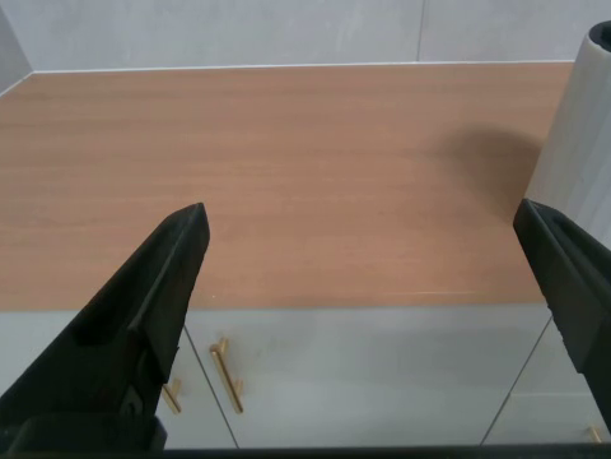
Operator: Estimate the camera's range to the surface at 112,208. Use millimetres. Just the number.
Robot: 513
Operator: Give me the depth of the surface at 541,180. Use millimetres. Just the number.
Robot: 420
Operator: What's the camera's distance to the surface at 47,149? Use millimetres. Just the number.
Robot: 633
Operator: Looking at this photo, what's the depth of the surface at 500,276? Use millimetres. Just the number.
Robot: 398
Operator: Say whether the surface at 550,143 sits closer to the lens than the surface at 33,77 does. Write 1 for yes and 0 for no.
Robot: 1
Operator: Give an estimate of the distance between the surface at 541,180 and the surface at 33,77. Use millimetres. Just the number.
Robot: 938
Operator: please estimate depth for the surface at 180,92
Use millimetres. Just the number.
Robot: 774
